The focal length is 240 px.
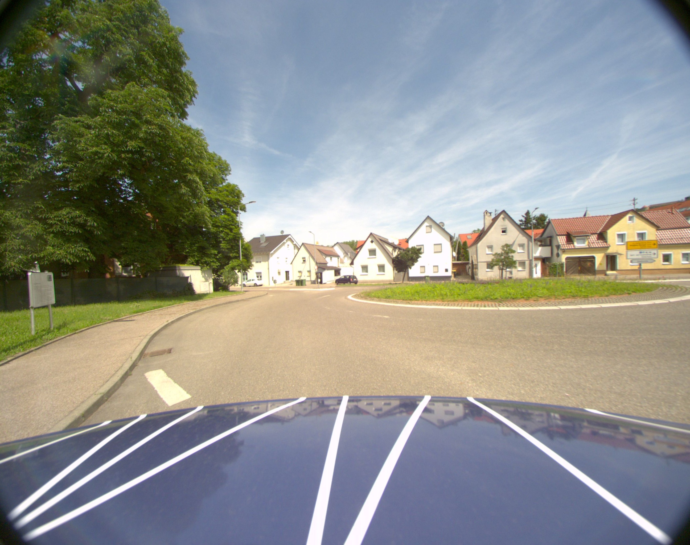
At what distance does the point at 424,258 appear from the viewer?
34214mm

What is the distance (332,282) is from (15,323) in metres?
34.3

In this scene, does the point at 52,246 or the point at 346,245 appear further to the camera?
the point at 346,245

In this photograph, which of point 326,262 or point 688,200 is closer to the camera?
point 326,262

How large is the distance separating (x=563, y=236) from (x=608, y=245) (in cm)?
423

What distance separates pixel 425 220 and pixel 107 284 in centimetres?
3283

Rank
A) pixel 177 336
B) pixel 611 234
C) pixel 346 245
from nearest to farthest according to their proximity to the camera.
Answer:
1. pixel 177 336
2. pixel 611 234
3. pixel 346 245

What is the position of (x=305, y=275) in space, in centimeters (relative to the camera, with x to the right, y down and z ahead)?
(-713, 11, 4192)

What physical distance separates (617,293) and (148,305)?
2012cm

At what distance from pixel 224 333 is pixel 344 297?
9425 mm

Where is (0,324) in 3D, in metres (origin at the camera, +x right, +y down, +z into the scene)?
(-11.78, 1.67, 8.25)

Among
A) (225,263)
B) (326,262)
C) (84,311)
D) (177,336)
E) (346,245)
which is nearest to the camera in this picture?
(177,336)

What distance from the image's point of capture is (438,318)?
7.18 metres

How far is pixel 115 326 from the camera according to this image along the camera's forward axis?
8.55 metres

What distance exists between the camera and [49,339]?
635cm

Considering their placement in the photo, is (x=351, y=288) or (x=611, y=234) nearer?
(x=351, y=288)

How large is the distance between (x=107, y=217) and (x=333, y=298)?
13.7 meters

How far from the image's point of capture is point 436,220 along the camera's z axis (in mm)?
33327

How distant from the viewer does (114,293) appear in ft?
47.0

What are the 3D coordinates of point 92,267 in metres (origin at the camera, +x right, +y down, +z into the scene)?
(-14.43, -0.45, 13.75)

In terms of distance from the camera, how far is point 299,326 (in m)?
7.56

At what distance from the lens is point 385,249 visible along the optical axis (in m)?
36.0

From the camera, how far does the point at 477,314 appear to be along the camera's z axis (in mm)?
7388
